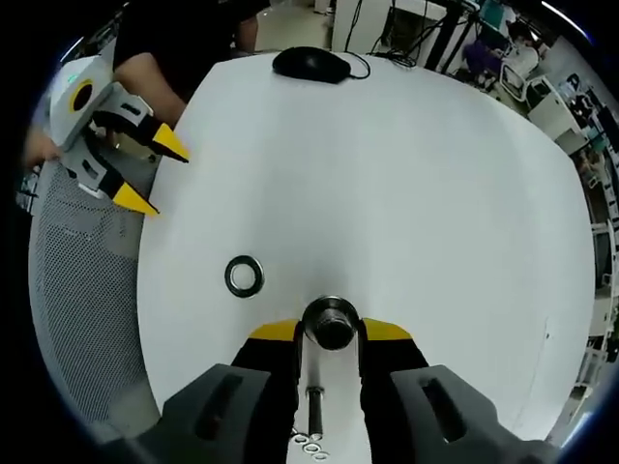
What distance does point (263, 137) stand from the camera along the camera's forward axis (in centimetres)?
19.7

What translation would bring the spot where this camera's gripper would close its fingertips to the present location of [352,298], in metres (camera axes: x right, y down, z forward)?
(0.015, 0.000, 0.033)

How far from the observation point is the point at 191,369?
136mm

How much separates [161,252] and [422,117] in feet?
1.15

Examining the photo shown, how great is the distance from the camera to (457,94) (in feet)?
0.79

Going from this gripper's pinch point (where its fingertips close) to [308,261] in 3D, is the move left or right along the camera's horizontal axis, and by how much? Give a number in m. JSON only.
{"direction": "left", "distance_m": 0.022}

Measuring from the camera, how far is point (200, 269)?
0.16 metres

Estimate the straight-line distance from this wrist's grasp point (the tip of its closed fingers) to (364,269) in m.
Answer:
0.05

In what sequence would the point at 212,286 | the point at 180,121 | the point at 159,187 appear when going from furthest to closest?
the point at 180,121 > the point at 159,187 > the point at 212,286

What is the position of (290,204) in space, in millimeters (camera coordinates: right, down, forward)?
(-27, -24, 179)

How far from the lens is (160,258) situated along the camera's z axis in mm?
162

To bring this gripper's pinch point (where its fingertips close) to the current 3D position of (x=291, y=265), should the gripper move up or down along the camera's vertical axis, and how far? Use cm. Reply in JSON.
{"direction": "up", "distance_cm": 2.7}

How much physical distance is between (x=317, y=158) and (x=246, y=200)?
0.08m

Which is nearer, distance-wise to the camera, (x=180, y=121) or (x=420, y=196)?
(x=420, y=196)

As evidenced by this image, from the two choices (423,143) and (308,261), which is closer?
(308,261)

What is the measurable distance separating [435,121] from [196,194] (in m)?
0.30

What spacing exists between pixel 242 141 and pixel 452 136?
26.2 cm

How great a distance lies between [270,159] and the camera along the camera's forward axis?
190 mm

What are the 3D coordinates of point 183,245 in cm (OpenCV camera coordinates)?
(-13.5, 1.3, 16.6)

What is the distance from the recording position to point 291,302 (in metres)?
0.16

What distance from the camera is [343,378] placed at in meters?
0.14

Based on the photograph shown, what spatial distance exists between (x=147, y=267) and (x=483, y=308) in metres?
0.37

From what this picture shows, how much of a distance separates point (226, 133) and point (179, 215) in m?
0.11

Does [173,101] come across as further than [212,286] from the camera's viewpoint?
Yes

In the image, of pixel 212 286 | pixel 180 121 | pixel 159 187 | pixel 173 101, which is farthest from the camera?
pixel 173 101

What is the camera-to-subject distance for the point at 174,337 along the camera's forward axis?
5.65 inches

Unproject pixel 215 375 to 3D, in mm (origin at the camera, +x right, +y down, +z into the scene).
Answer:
(-35, 48, 48)
